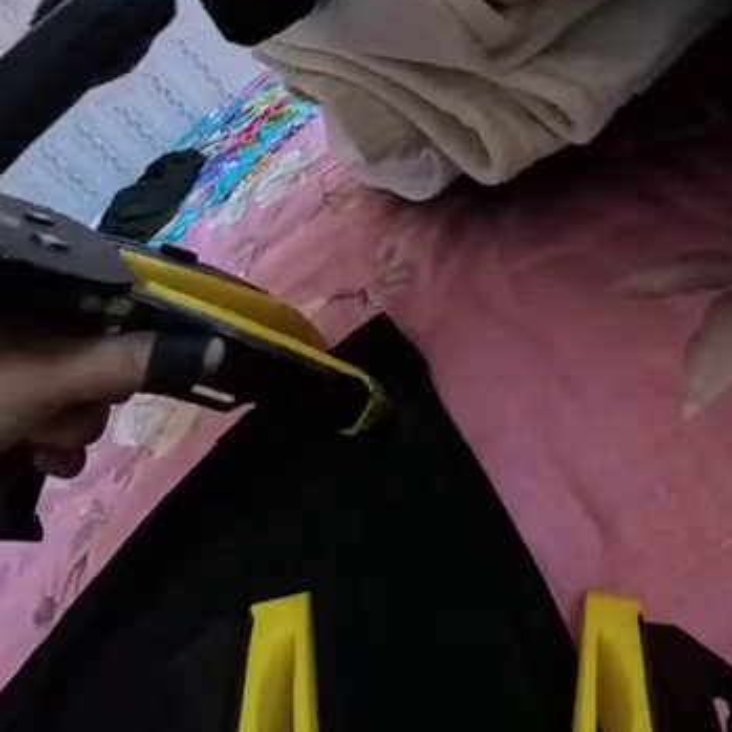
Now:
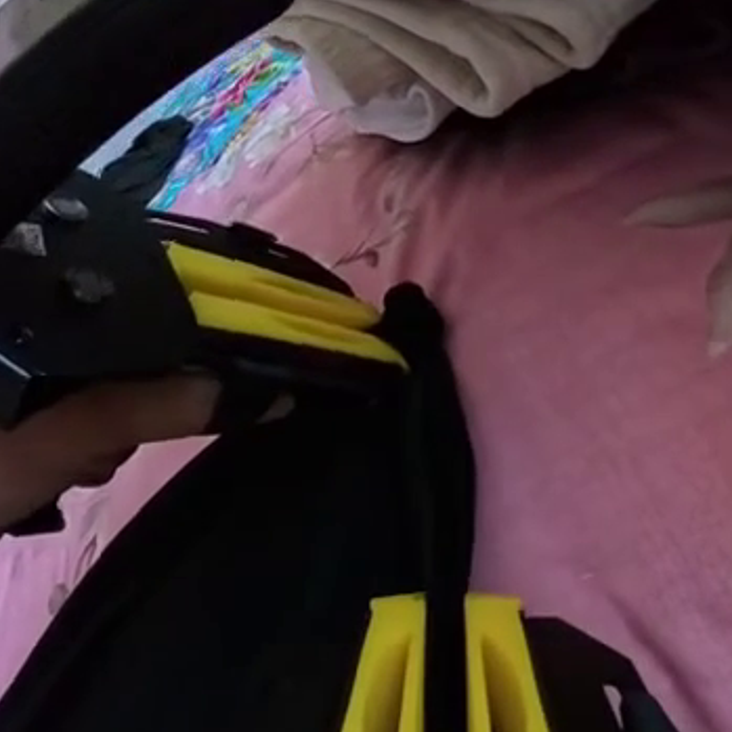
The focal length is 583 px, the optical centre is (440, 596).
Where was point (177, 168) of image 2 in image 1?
[187, 201]
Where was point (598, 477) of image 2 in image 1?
[572, 525]
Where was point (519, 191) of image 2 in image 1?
[514, 255]
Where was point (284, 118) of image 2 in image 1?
[295, 163]
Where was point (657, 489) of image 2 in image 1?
[625, 539]
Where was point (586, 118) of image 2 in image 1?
[581, 188]
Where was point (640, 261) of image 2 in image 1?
[622, 327]
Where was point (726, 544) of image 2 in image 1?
[686, 590]
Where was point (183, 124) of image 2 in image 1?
[196, 157]
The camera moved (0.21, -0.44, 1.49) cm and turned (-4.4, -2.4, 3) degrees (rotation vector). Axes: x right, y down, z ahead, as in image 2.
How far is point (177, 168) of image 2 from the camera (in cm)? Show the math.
Same point in image 1: (187, 201)
Lens distortion: too large to triangulate
Depth by eye: about 81.1 cm
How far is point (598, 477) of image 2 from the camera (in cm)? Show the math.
Same point in image 1: (572, 525)
Lens distortion: small
Corrected for the turn = (572, 525) rotated by (4.4, 2.4, -3) degrees = (595, 470)
Disparity in y = 470 - 477 = -7 px, too small to triangulate
Depth by eye: about 18.5 cm
